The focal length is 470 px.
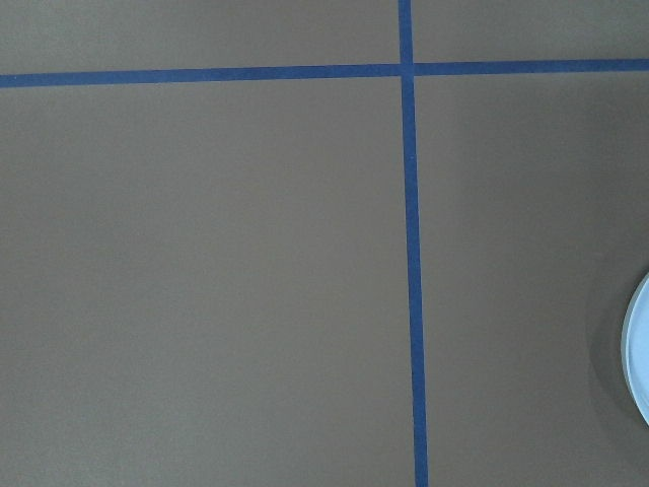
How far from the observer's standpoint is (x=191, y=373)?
0.365 metres

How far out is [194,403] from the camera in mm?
364

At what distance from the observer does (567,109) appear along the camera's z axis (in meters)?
0.368

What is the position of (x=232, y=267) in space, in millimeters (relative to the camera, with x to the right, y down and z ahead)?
(-71, 17, 366)

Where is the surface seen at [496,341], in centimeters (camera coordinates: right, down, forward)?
(13.4, 7.5, 36.6)

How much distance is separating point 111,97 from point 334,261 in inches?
8.48

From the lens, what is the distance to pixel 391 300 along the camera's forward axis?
0.366m

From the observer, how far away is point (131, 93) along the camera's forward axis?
36.6cm

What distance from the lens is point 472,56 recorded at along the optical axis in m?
0.368

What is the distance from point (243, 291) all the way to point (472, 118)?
0.223 meters

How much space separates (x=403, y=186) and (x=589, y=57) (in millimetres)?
179

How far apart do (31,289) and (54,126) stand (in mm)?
128

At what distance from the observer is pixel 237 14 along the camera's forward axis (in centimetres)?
36.7

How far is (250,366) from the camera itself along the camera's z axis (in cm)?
36.5

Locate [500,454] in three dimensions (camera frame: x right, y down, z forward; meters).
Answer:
(0.137, 0.162, 0.365)

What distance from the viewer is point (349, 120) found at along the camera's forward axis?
36.7cm

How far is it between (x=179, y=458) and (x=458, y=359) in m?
0.229

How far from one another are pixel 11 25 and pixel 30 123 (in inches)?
3.11
